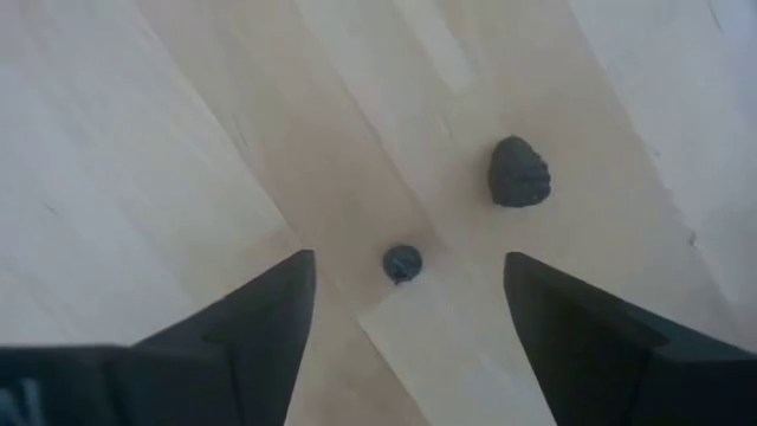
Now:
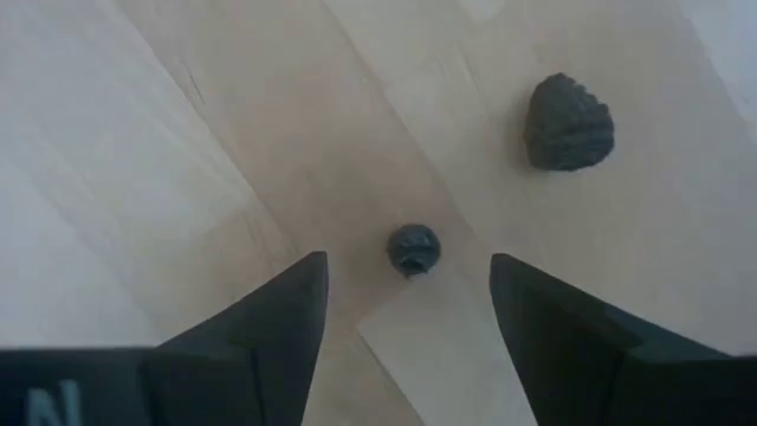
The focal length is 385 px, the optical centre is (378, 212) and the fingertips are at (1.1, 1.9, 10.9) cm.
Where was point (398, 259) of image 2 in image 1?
[391, 270]
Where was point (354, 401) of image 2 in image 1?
[355, 380]
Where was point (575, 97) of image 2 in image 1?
[524, 155]
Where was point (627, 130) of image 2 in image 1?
[564, 181]
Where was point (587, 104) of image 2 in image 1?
[532, 162]
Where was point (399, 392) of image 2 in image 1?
[390, 373]
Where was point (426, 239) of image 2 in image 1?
[411, 256]
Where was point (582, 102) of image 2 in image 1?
[529, 160]
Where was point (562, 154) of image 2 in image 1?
[513, 198]
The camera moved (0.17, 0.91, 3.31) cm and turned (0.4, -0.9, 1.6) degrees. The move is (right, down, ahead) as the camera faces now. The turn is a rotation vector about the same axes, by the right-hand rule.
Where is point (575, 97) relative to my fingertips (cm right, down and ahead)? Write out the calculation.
Match in image 1: (524, 155)
Lens distortion: small
Corrected for the turn = (524, 155) rotated by (-0.4, 0.9, -1.6) degrees = (529, 153)
Parallax in y = 153 − 97 = 56 px
Pixels from centre = 153 − 212 = -59 px
Depth = (focal length × move down − pixels from centre × move ahead) ÷ parallax = (385 × 0.91 − (-59) × 3.31) ÷ 56 = (350.35 − (-195.29)) ÷ 56 = 545.64 ÷ 56 = 9.7 cm
Right of the camera = (x − centre x) × depth ÷ focal length = (575 − 378) × 9.7 ÷ 385 = 5.0 cm
Down from the camera = (y − centre y) × depth ÷ focal length = (97 − 212) × 9.7 ÷ 385 = -2.9 cm
From the fingertips = (right, down, depth) − fingertips = (5.0, -2.9, 9.7) − (1.1, 1.9, 10.9) = (3.9, -4.8, -1.2) cm
Between the fingers? no
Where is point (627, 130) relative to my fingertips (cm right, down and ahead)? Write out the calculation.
Match in image 1: (564, 181)
Lens distortion: small
Corrected for the turn = (564, 181) rotated by (-0.4, 0.9, -1.6) degrees = (570, 178)
Parallax in x = 570 − 627 = -57 px
Pixels from centre = 570 − 378 = 192 px
Depth = (focal length × move right − pixels from centre × move ahead) ÷ parallax = (385 × 0.17 − 192 × 3.31) ÷ (-57) = (65.45 − 635.52) ÷ (-57) = -570.07 ÷ (-57) = 10.0 cm
Right of the camera = (x − centre x) × depth ÷ focal length = (627 − 378) × 10.0 ÷ 385 = 6.5 cm
Down from the camera = (y − centre y) × depth ÷ focal length = (130 − 212) × 10.0 ÷ 385 = -2.1 cm
From the fingertips = (right, down, depth) − fingertips = (6.5, -2.1, 10.0) − (1.1, 1.9, 10.9) = (5.4, -4.0, -0.9) cm
Between the fingers? no
